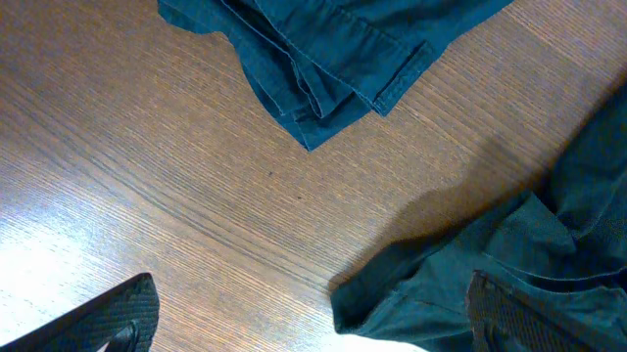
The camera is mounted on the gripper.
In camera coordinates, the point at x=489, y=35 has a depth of 9.6 inches.
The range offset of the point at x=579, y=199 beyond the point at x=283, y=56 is 1.3 inches.
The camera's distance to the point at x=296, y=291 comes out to 10.4 inches.
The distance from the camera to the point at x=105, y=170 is 9.6 inches.
